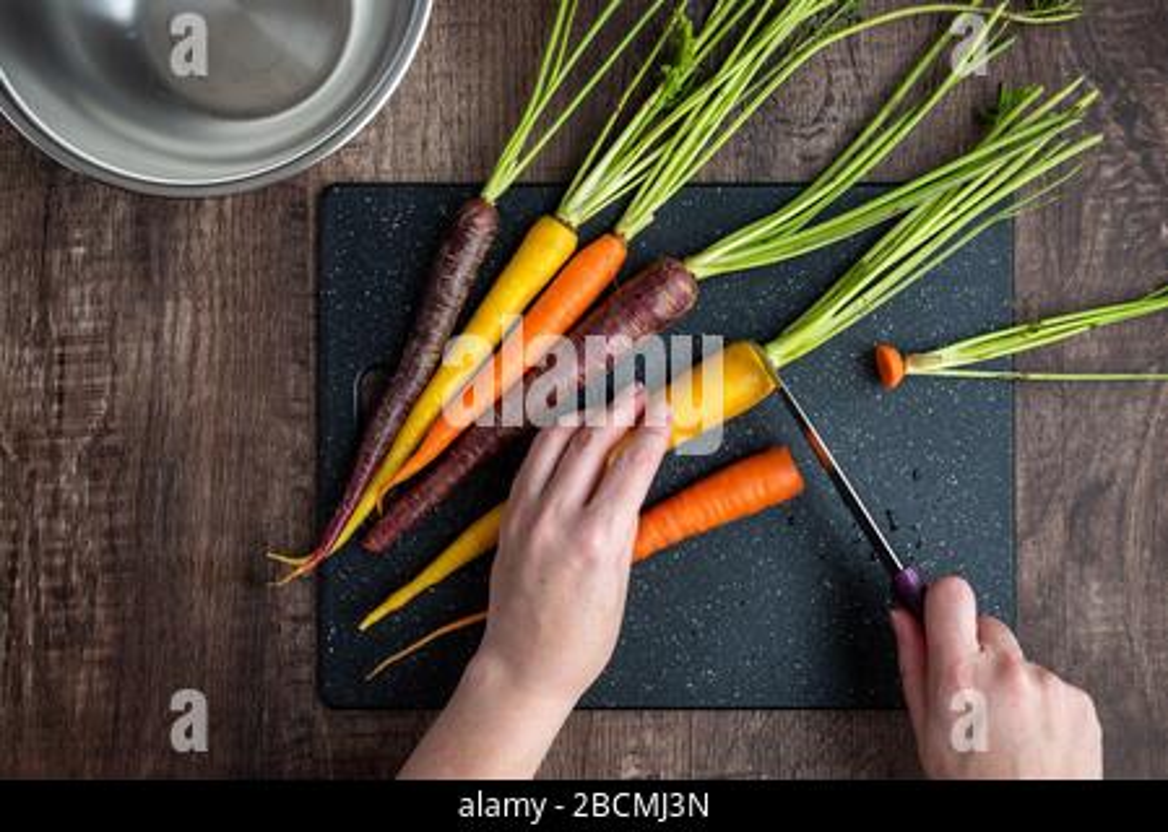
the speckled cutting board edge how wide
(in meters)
0.28

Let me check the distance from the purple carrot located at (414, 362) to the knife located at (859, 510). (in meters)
0.24

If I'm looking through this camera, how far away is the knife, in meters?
0.98

